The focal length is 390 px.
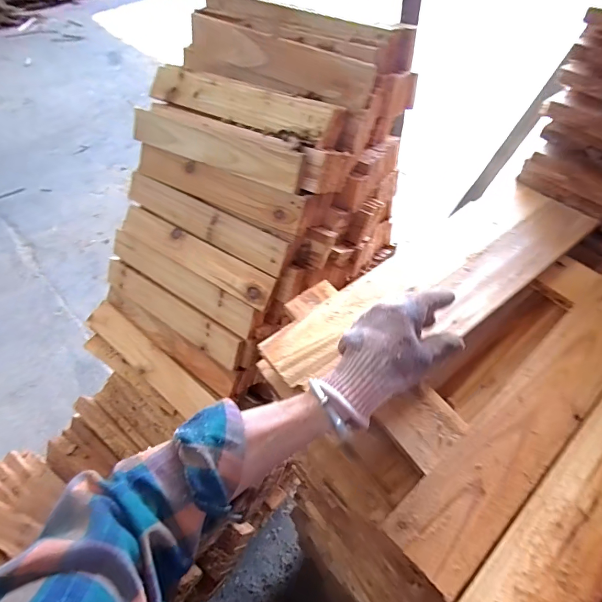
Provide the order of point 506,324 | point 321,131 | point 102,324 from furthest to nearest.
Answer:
point 102,324
point 321,131
point 506,324

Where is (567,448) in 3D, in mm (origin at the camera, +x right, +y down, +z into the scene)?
(257, 142, 374)

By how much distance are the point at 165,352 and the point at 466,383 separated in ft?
2.28

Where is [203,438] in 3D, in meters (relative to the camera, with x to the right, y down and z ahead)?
(-0.074, 0.104, 0.294)

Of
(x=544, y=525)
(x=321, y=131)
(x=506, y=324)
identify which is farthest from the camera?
(x=321, y=131)

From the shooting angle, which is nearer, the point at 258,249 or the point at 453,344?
the point at 453,344

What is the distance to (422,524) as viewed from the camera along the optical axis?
1.118ft

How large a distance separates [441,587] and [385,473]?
108 millimetres

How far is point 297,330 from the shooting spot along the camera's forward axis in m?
0.47

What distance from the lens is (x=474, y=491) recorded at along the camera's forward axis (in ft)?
1.16

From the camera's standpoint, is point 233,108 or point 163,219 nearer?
point 233,108

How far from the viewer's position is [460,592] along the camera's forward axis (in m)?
0.31

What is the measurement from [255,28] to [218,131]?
217 millimetres

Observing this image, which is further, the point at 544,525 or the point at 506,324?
the point at 506,324

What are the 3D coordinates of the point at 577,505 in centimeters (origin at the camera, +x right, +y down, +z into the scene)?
(24.4, 18.1, 34.3)

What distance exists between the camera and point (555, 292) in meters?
0.53

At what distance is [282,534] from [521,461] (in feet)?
4.51

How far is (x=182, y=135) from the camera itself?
836mm

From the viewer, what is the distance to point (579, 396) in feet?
1.33

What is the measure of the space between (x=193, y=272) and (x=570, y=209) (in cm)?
70.0

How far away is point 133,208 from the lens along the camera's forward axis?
93.9 cm

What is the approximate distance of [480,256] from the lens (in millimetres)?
533

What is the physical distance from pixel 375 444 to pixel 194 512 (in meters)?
0.21
